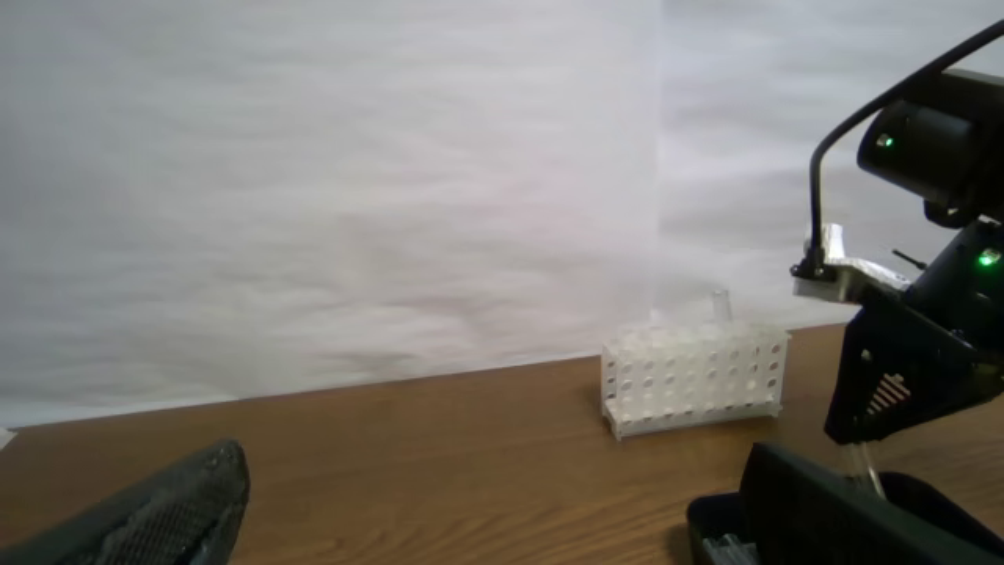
What is the real-world size of the perforated white block near [698, 375] at its longest in mm? Number only. 188
Verify: width of the perforated white block near [698, 375] > 150 mm? no
Find the distance between the perforated white block near [698, 375] and the camera. Give it in mm. Number only. 509
